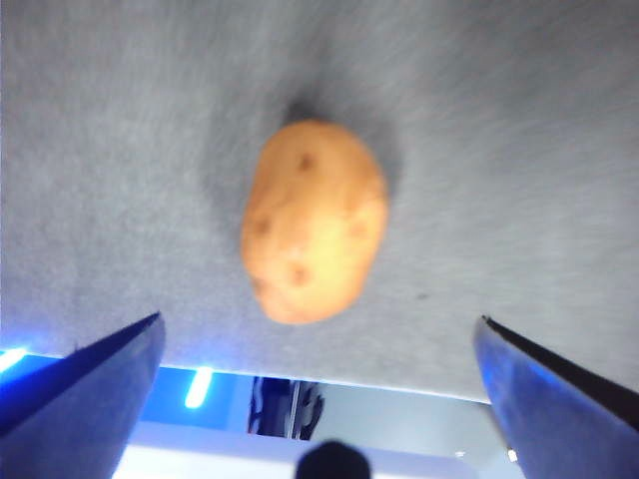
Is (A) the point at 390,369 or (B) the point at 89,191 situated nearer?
(B) the point at 89,191

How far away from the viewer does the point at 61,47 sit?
217 mm

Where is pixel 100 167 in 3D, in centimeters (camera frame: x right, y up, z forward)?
(-11.7, 3.7, 23.3)

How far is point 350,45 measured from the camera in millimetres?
222

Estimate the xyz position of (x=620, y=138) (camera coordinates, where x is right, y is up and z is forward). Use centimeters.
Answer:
(15.5, 5.3, 23.9)

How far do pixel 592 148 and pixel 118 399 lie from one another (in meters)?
0.251

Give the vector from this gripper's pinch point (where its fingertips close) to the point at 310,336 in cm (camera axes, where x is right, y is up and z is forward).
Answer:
(-1.0, -3.2, 12.8)

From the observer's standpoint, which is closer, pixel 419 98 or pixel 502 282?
pixel 419 98

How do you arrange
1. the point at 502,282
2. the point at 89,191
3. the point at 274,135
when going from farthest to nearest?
the point at 502,282
the point at 89,191
the point at 274,135

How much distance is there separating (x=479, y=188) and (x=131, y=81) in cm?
18.7

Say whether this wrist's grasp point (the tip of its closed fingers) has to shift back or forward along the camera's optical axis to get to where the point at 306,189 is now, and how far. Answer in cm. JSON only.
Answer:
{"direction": "forward", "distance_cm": 5.8}

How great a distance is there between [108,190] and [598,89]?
25.9cm

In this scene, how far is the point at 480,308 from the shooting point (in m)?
0.261

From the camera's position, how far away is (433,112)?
0.761ft

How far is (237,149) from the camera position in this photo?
233mm

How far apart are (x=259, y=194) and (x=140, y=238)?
0.082 m

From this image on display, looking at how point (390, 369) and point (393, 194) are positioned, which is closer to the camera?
point (393, 194)

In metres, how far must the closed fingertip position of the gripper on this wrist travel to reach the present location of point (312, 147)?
0.091

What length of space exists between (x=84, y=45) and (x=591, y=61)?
25.1cm

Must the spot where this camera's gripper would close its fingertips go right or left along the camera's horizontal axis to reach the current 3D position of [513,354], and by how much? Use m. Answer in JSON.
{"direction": "right", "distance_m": 0.037}

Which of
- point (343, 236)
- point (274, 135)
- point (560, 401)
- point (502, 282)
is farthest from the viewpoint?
point (502, 282)

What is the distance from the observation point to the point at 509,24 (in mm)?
223

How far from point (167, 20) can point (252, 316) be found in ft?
0.520

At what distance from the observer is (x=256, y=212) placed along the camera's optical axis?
202 millimetres

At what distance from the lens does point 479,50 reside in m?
0.225

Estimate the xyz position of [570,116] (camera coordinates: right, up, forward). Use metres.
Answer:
(0.126, 0.064, 0.235)

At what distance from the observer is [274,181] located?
200 millimetres
